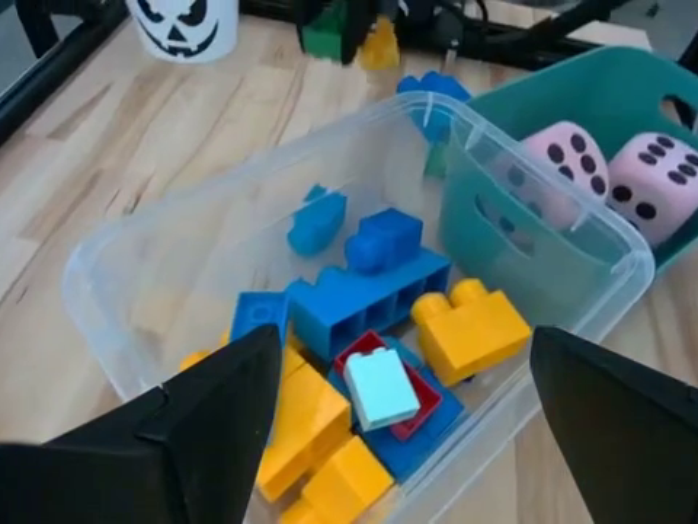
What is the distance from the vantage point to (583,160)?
1.249ft

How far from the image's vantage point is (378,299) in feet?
1.056

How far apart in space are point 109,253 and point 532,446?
29.6 centimetres

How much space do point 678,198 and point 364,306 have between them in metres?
0.290

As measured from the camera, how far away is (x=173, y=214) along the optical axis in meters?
0.241

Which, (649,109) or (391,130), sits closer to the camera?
(391,130)

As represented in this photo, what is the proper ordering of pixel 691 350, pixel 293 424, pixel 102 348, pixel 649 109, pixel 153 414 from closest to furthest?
pixel 153 414
pixel 102 348
pixel 293 424
pixel 691 350
pixel 649 109

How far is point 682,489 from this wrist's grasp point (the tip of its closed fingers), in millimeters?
58

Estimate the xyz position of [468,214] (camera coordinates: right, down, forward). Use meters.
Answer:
(0.092, -0.036, 0.358)

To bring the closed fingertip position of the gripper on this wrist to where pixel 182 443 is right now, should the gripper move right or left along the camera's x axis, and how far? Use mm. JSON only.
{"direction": "left", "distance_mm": 36}

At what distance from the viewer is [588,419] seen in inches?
3.23

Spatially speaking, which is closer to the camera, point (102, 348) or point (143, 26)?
point (102, 348)

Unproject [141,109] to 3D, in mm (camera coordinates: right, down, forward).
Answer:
(-219, -161, 507)

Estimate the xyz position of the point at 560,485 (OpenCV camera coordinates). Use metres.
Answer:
(0.145, 0.153, 0.313)

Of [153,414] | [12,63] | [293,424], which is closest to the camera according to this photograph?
[153,414]

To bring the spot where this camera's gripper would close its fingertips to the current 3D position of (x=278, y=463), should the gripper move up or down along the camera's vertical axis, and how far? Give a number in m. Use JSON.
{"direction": "down", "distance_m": 0.086}

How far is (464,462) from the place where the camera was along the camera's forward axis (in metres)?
0.181

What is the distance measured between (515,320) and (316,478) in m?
0.162

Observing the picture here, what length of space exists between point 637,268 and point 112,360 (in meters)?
0.257

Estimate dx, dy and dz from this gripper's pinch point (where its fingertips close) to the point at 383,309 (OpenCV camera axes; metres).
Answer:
(0.010, 0.013, 0.226)

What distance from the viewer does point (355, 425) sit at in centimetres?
28.9

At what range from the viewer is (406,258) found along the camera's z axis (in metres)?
0.355

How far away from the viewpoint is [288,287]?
1.061ft

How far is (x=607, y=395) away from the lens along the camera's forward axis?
7.7cm

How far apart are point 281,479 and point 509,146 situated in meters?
0.237

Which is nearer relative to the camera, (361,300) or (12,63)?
(361,300)

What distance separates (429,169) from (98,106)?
14.37 inches
